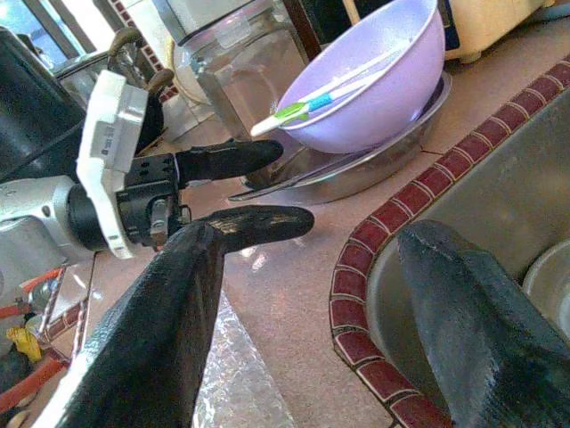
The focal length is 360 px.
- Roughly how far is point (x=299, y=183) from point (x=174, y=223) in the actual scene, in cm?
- Approx. 8.7 centimeters
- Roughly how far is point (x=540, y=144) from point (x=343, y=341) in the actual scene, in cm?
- Approx. 20.6 centimeters
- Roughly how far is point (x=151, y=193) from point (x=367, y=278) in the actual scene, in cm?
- Approx. 13.9 centimeters
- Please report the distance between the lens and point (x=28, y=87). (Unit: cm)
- Approx. 37.9 centimeters
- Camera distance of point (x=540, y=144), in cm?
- Approx. 24.8 centimeters
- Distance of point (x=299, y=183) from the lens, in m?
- Approx. 0.247 meters
